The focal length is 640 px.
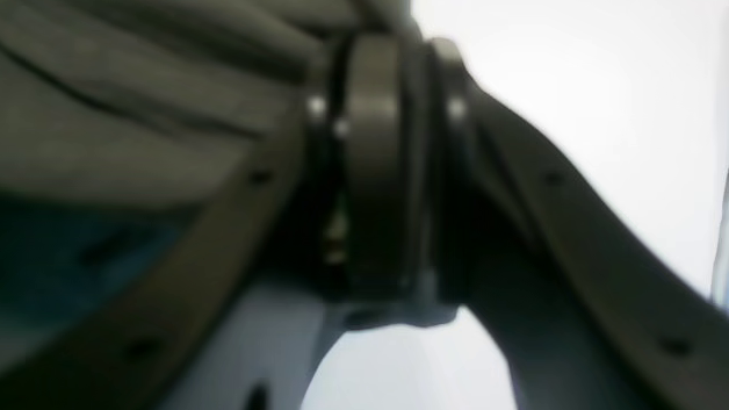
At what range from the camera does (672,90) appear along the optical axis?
0.376 m

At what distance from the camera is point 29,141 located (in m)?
0.152

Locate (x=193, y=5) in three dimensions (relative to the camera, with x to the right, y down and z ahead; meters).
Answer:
(-0.042, -0.050, 0.156)

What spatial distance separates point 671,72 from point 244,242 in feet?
1.216

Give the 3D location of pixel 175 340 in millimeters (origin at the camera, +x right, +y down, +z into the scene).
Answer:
(-17, 12, 62)

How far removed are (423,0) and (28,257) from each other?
17.4 centimetres

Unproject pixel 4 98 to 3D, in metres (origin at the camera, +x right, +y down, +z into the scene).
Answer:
(-0.084, -0.025, 0.151)

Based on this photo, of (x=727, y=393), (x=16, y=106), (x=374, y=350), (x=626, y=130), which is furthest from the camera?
(x=626, y=130)

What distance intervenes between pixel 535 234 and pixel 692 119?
37.0 cm

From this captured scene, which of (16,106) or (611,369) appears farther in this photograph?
(16,106)

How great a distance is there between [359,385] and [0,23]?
0.170 m

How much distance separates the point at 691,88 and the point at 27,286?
1.247 feet

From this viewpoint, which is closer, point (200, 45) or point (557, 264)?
point (557, 264)

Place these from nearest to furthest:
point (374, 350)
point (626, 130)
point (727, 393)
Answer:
1. point (727, 393)
2. point (374, 350)
3. point (626, 130)

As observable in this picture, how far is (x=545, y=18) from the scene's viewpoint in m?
0.304

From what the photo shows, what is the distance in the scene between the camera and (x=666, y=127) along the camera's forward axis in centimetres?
37.1

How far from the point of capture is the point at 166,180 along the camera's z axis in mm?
159

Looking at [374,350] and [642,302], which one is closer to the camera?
[642,302]

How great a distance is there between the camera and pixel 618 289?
6.5 cm

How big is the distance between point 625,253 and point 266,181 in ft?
0.155

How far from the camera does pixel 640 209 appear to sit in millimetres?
358

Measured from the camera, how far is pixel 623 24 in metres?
0.346

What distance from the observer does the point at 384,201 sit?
9.4cm
